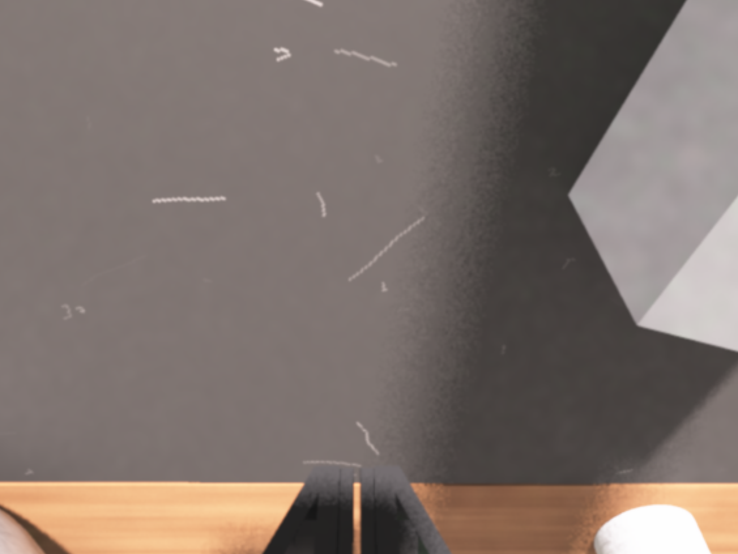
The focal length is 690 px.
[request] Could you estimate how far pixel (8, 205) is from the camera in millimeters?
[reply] 120 millimeters
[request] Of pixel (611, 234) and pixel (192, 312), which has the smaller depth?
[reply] pixel (611, 234)
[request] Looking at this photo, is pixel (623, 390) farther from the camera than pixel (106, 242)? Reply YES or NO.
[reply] YES
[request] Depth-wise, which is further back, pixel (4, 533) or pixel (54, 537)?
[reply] pixel (54, 537)
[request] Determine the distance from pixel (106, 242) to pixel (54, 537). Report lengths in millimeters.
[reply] 99 millimeters
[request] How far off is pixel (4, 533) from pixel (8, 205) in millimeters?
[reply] 73 millimeters
